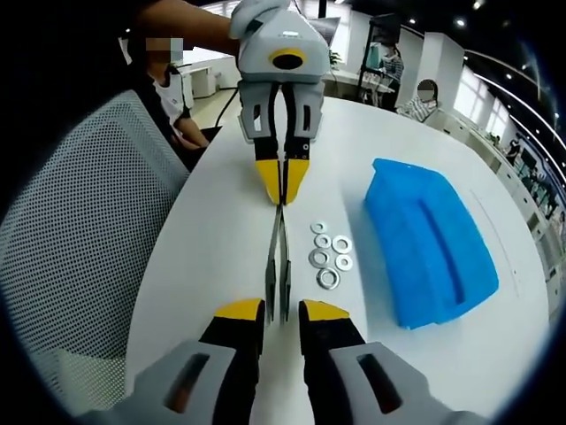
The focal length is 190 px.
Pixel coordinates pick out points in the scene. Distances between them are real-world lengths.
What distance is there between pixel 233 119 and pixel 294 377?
424 millimetres

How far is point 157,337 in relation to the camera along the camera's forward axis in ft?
0.318

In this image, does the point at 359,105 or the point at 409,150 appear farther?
the point at 359,105

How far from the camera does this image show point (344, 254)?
16.0 centimetres

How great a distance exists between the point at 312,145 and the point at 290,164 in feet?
0.456

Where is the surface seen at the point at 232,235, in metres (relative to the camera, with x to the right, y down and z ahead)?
(-0.048, 0.018, 0.166)

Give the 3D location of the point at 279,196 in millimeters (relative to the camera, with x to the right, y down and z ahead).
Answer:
(-5, -20, 185)

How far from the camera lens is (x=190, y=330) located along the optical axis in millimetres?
107

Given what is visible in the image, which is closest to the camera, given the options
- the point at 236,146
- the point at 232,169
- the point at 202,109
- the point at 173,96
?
the point at 232,169

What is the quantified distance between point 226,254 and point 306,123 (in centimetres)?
14.0

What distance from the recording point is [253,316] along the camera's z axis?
0.081 meters

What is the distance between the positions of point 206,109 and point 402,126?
3.063m

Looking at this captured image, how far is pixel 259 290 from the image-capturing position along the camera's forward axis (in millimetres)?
135

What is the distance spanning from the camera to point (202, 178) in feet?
0.716

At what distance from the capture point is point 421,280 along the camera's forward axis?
0.328 feet

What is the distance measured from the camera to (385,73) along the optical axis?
114.6 centimetres

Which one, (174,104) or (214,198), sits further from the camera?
(174,104)

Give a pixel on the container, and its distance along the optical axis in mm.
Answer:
[434, 240], 172 mm

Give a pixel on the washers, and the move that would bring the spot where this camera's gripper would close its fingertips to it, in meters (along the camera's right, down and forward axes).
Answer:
[330,253], offset (0.037, -0.029, 0.035)
